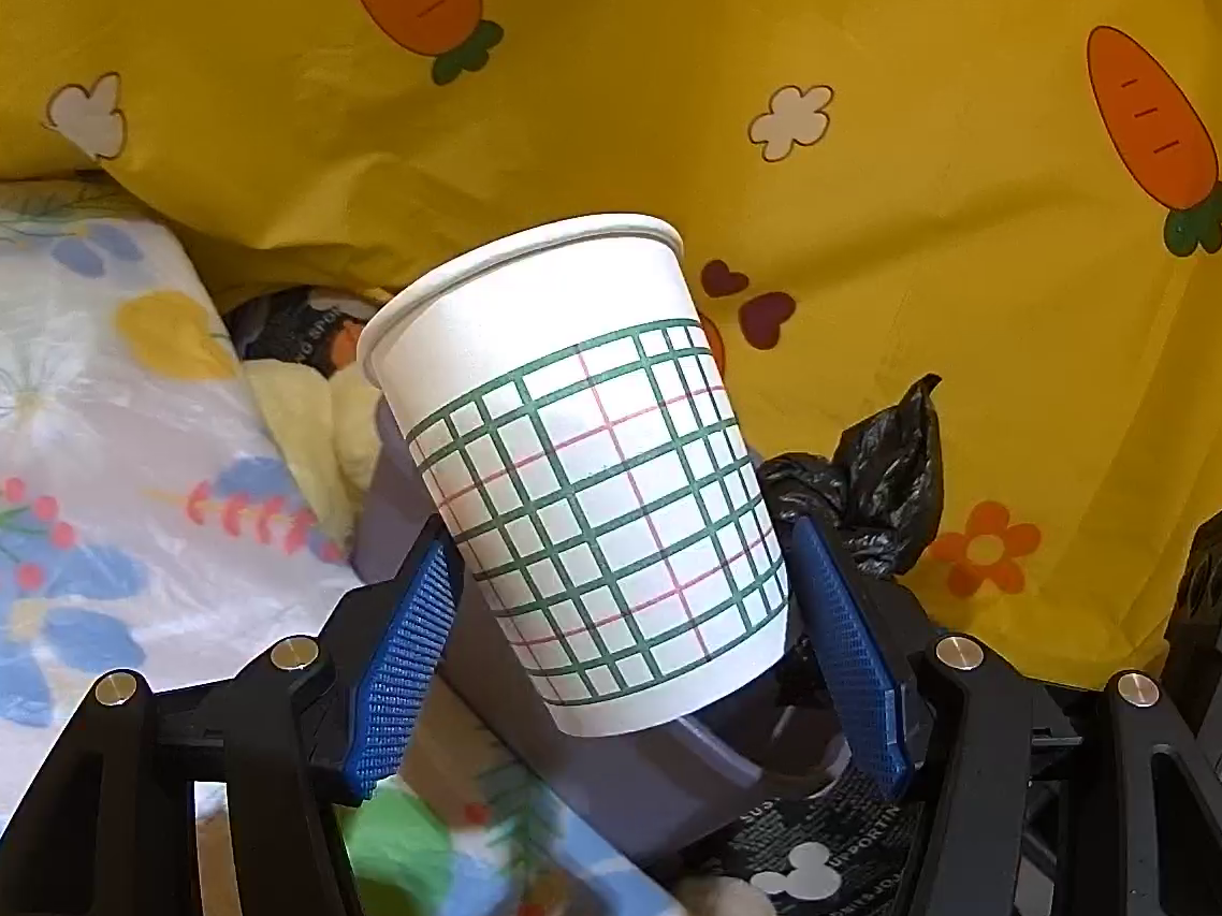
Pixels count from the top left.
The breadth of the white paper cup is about 2 in.
